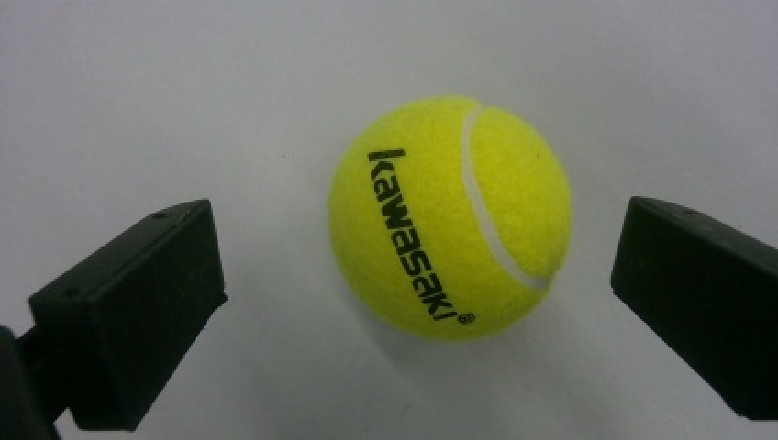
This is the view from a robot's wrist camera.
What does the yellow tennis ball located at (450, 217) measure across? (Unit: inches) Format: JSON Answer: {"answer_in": 2.3}
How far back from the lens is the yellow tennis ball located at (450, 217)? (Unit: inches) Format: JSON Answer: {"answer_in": 3.2}
